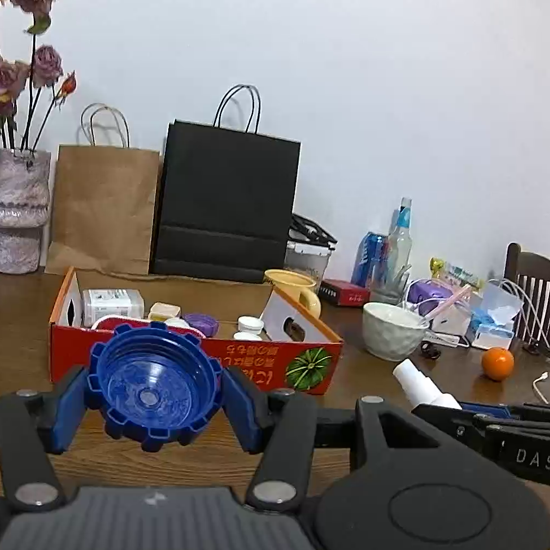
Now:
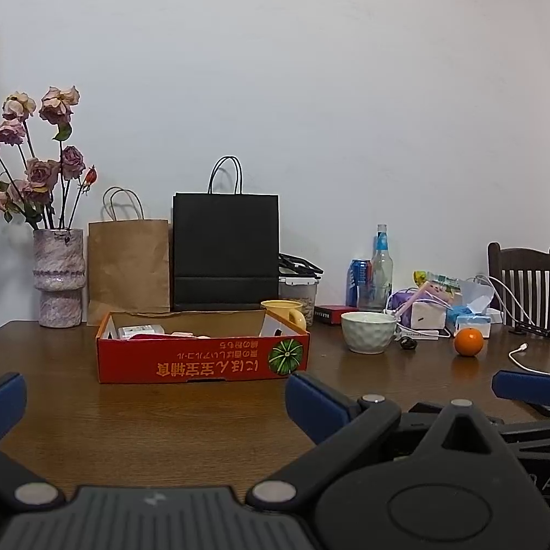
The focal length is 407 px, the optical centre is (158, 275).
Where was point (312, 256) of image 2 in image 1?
[325, 220]
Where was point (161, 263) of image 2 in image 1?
[145, 205]
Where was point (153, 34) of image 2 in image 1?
out of view
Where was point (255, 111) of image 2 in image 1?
[283, 39]
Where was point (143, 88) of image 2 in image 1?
out of view
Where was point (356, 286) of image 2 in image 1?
[369, 264]
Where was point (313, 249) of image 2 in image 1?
[325, 211]
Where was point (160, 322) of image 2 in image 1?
[139, 286]
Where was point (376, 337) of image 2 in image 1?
[404, 344]
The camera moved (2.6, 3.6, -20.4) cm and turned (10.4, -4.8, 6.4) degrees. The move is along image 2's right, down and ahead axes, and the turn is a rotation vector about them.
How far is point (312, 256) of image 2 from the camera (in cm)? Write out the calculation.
Same point in image 1: (325, 220)
Lens distortion: too large to triangulate
Estimated depth: about 107.0 cm
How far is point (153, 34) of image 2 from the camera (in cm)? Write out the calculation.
Same point in image 1: out of view, so can't triangulate
Estimated depth: about 101.2 cm
